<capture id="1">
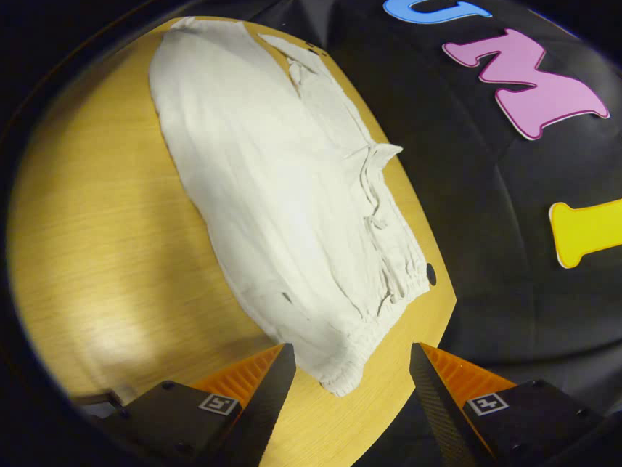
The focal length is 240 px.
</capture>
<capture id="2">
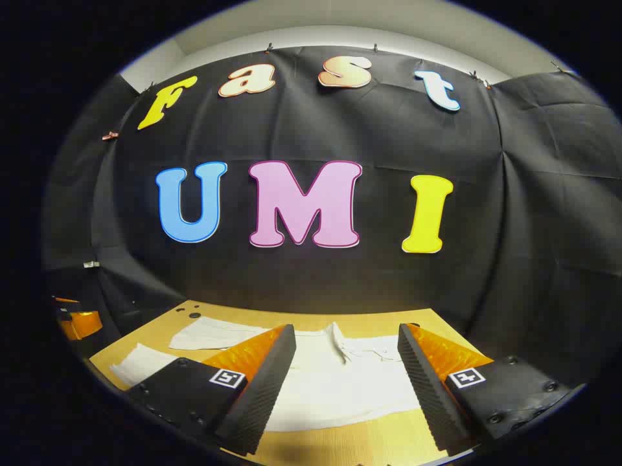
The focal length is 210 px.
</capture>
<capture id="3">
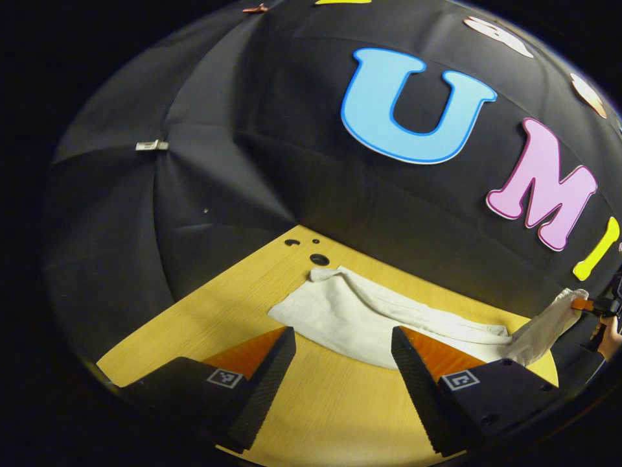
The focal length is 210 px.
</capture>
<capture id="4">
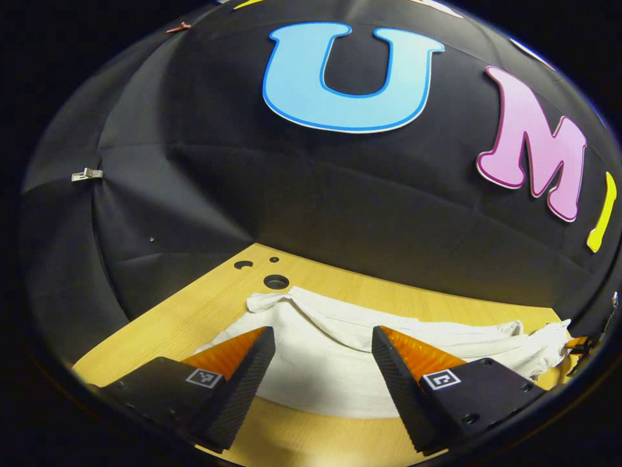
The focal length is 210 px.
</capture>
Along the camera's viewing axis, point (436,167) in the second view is fifty-eight centimetres out.
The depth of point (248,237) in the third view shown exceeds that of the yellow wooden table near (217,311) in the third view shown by thirty-six centimetres.
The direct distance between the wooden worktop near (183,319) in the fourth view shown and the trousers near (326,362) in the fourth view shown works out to twenty-four centimetres.
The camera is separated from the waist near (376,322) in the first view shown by twenty-three centimetres.
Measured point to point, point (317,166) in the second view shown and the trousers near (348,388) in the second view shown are sixty-six centimetres apart.
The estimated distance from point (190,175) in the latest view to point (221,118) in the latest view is nineteen centimetres.
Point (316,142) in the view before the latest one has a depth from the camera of forty-six centimetres.
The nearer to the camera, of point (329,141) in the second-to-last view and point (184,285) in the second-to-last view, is point (329,141) in the second-to-last view.
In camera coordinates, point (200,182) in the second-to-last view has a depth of fifty-five centimetres.
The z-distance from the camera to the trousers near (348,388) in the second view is thirty-one centimetres.
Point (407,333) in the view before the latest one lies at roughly twelve centimetres from the camera.
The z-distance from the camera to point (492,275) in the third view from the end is sixty-three centimetres.
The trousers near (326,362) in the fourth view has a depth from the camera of twenty-three centimetres.
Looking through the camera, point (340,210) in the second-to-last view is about fifty-six centimetres away.
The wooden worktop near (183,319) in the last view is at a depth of twenty-seven centimetres.
